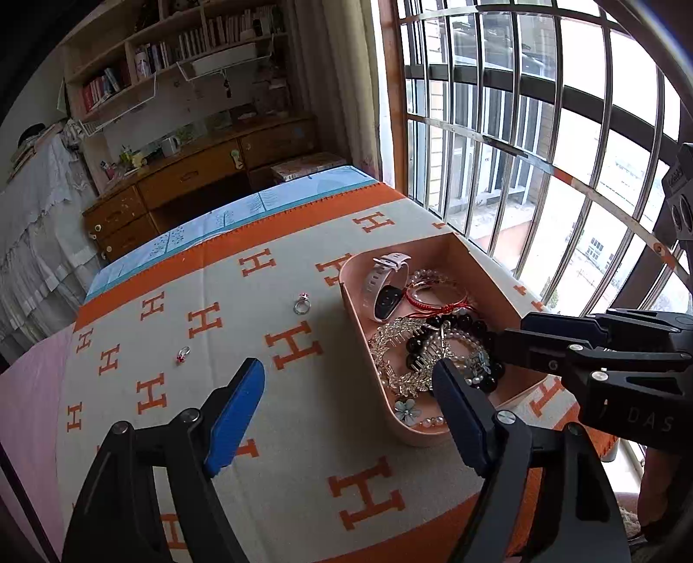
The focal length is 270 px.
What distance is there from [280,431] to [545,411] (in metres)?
0.226

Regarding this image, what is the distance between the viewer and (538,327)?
0.134m

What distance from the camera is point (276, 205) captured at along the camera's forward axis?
1.518 feet

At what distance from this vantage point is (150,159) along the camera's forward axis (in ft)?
3.388

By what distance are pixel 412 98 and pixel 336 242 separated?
800mm

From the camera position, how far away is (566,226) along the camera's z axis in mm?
440

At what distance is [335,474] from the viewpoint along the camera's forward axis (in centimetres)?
16.3

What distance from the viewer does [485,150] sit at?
22.98 inches

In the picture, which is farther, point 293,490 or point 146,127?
point 146,127

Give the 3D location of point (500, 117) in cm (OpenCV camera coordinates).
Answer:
(39.7, -44.9, 48.4)

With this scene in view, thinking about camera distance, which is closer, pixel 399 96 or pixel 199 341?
pixel 199 341

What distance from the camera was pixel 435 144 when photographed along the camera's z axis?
2.591 feet

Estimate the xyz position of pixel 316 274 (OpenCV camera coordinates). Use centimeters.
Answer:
(-3.4, -2.3, 31.4)

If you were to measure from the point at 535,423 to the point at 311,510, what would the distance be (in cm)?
19.1

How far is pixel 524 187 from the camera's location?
525 millimetres

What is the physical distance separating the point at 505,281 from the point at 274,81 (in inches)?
59.90

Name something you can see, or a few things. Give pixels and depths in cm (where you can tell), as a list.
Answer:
- gold comb [396, 347]: 22.8 cm
- wooden desk [195, 173]: 92.3 cm
- silver ring [302, 305]
- barred window [542, 152]
- blanket [260, 433]: 19.0 cm
- red-stone ring [183, 353]

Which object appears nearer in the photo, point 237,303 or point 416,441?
point 416,441
